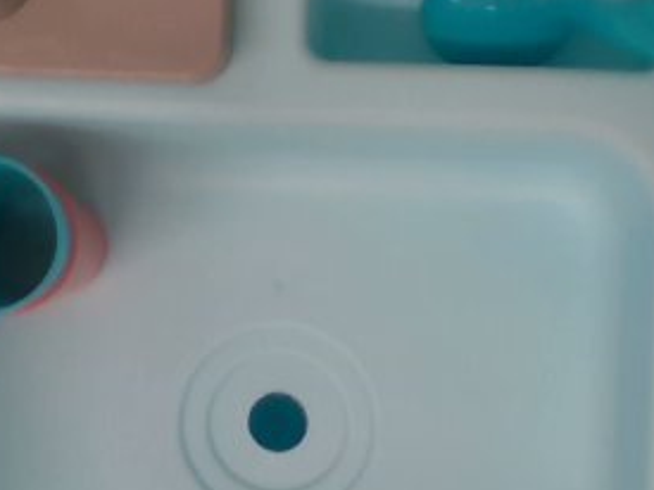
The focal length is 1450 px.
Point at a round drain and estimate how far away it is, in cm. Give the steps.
Position in the image: (277, 403)
Endpoints: (181, 421), (372, 421)
Size in the image = 372 - 181 = 191 px
Real size: about 5.8 cm
Depth = focal length * real size / size in the image = 1450 * 5.8 / 191 = 44.0 cm
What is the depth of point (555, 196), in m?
0.431
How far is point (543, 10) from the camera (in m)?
0.376
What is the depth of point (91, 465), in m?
0.440
